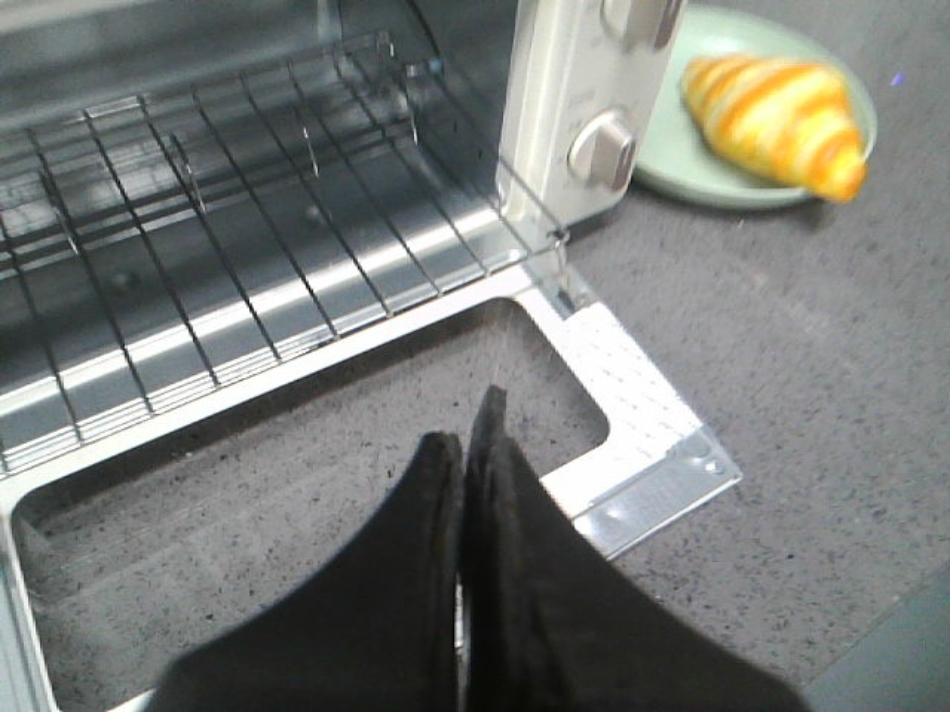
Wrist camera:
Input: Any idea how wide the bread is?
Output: about 70mm
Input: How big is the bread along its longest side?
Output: about 99mm
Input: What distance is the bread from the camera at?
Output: about 414mm
